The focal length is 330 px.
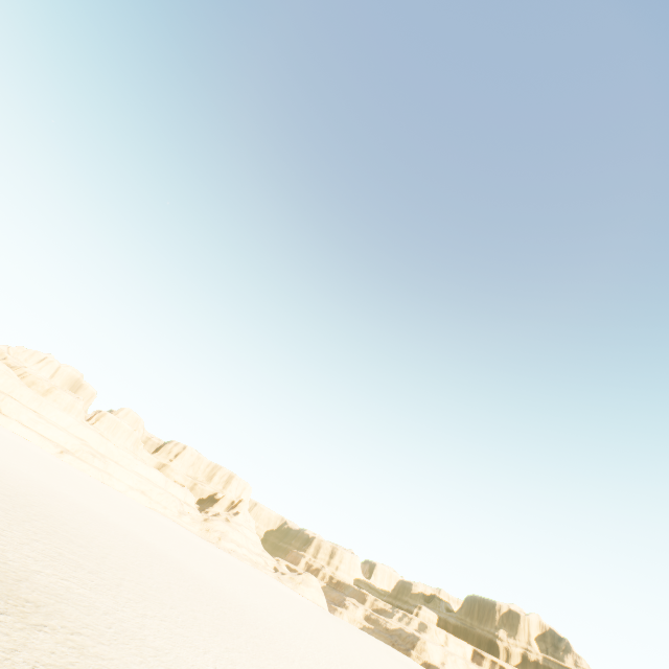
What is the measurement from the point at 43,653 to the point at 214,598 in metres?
18.1

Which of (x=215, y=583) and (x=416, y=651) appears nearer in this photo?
(x=215, y=583)

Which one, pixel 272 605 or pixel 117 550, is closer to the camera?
pixel 117 550

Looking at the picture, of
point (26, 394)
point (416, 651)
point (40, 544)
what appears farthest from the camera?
point (26, 394)

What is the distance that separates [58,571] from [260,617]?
18.3 metres

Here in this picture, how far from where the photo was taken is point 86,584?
435 inches

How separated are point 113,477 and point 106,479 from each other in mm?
2705

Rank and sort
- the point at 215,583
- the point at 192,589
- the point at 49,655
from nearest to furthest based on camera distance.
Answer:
the point at 49,655
the point at 192,589
the point at 215,583

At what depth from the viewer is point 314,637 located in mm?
29094

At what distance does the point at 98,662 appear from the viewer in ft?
23.5

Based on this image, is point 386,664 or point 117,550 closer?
point 117,550

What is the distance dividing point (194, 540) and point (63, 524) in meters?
55.8

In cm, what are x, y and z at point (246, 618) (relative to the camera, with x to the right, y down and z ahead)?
(-541, 1737, 2047)

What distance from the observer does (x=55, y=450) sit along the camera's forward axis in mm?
70000

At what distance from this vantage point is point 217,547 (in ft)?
252

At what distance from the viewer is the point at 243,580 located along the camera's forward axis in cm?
4238

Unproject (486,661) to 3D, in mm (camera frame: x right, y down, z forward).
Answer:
(32595, 70007, 71688)

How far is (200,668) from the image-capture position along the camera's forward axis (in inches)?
382

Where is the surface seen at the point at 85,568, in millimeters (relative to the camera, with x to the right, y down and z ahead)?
(-9421, 8829, 12641)

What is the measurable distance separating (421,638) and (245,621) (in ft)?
242

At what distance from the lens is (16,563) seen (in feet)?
31.4

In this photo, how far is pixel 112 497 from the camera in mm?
55719

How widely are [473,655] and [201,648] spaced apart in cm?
9341
